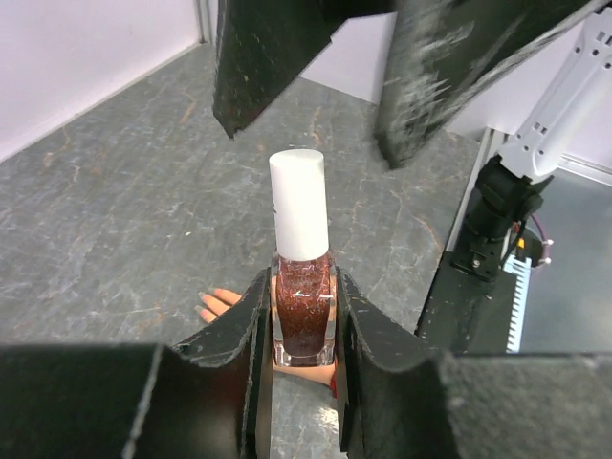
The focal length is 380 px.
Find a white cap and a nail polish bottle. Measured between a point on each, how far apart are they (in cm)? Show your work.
White cap: pixel (296, 169), depth ≈ 10.0 cm
Nail polish bottle: pixel (302, 289), depth ≈ 10.9 cm
Gap in the image plane ≈ 3.3 cm
Depth gap = 10.9 − 10.0 = 0.9 cm
Straight-line distance = √(gap in the image plane² + depth gap²) = √(3.3² + 0.9²) = 3.4 cm
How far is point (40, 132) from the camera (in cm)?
66.5
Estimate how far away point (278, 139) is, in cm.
71.7
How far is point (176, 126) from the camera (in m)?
0.71
